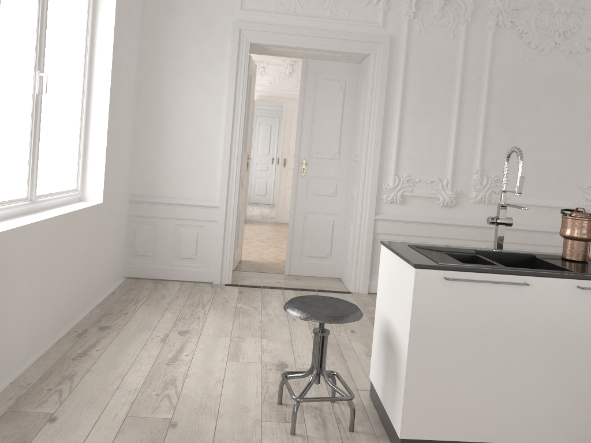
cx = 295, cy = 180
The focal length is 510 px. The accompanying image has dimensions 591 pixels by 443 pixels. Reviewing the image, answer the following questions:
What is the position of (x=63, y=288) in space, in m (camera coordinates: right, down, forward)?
(-1.56, 0.73, 3.42)

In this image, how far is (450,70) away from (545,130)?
1185 millimetres

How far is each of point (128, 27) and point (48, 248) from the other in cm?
222

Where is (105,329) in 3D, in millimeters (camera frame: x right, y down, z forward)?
(-1331, 1046, 3581)

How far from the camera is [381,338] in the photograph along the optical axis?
2.69 m

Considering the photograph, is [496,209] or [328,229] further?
[328,229]

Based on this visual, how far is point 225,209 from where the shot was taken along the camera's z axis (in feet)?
16.6

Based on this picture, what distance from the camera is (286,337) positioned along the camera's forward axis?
373 centimetres

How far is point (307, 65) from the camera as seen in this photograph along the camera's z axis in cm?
564

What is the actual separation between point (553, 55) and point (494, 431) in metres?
4.20

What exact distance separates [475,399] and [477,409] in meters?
0.05

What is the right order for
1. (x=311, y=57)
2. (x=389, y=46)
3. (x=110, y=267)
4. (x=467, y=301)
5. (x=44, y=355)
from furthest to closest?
(x=311, y=57)
(x=389, y=46)
(x=110, y=267)
(x=44, y=355)
(x=467, y=301)

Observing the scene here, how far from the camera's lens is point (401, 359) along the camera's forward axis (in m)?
2.33

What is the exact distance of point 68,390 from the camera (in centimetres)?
266

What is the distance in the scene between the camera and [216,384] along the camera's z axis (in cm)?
287

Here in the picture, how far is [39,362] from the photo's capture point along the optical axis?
9.73ft

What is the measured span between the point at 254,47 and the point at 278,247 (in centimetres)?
324

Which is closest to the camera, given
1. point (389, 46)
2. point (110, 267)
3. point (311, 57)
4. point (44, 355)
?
point (44, 355)

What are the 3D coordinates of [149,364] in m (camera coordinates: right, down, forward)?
(-0.87, 1.11, 3.06)

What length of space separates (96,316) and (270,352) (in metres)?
1.41

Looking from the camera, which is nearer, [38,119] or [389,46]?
[38,119]

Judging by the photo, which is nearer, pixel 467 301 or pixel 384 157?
pixel 467 301

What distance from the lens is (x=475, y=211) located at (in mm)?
5262
